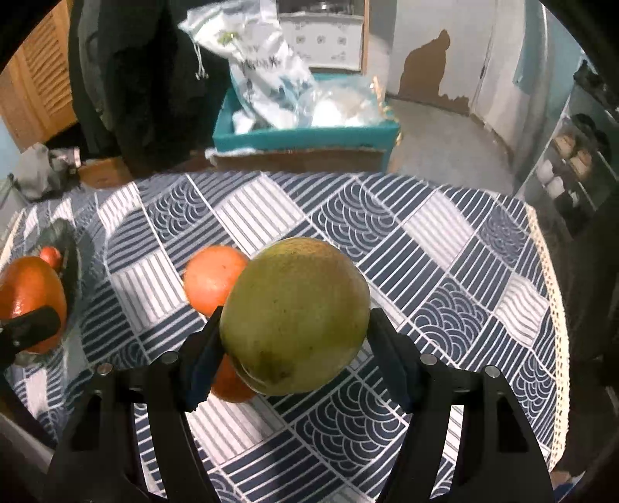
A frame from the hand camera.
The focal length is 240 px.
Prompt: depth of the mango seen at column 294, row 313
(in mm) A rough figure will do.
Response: ~85 mm

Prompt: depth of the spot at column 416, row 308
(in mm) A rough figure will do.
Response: ~207 mm

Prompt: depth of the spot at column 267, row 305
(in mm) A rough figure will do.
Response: ~87 mm

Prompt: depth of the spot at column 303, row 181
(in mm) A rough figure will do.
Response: ~257 mm

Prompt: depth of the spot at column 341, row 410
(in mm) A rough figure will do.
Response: ~165 mm

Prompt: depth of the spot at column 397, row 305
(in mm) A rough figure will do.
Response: ~210 mm

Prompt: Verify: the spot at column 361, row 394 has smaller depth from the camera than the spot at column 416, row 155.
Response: Yep

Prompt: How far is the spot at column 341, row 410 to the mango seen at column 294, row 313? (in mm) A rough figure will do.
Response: ~141 mm

